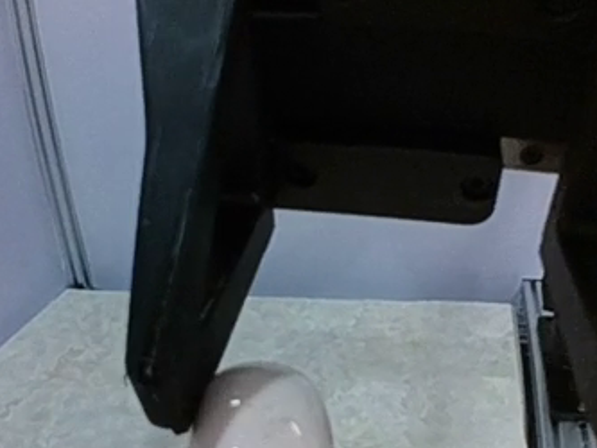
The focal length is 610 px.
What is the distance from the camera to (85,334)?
2.694 feet

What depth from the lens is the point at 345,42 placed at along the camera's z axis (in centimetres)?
11.7

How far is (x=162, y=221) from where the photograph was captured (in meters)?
0.078

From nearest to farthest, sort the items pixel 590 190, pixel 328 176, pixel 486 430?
pixel 590 190 < pixel 328 176 < pixel 486 430

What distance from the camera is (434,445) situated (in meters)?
0.554

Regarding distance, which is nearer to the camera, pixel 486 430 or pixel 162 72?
pixel 162 72

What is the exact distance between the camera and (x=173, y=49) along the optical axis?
0.089 metres

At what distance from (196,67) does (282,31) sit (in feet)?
0.120

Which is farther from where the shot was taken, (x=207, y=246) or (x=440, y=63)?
(x=440, y=63)

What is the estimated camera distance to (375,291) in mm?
903

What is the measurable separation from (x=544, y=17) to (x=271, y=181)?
6.6 centimetres

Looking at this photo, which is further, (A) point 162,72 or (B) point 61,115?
(B) point 61,115

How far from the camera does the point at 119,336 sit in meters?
0.806

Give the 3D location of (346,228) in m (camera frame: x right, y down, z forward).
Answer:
(0.070, 0.006, 0.882)

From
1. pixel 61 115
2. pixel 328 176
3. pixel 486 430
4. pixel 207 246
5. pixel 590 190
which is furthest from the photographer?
pixel 61 115

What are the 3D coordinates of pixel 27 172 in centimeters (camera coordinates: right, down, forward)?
(-43.2, -8.7, 91.3)

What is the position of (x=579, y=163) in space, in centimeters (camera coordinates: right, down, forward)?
(5.3, -1.2, 10.6)

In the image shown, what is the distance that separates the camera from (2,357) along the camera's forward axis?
77.0cm

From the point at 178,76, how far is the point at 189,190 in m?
0.019

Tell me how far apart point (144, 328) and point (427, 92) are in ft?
0.253

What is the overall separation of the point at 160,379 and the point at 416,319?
2.429 ft

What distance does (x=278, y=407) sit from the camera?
79 millimetres
